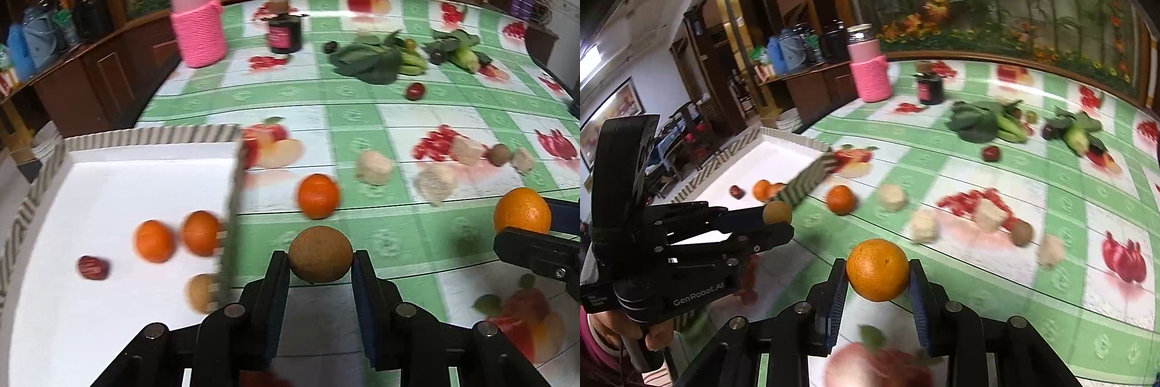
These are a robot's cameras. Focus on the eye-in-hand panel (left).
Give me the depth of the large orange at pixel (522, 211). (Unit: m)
Close to 0.106 m.
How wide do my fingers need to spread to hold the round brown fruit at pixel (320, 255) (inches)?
1.1 in wide.
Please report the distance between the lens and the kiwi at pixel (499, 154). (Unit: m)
Looks like 0.227 m.
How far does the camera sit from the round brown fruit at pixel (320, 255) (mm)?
The round brown fruit at pixel (320, 255) sits about 110 mm away.
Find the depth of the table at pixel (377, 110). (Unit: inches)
11.5 in from the camera.
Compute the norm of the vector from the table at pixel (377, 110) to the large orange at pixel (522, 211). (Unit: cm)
They're about 21.3 cm apart.
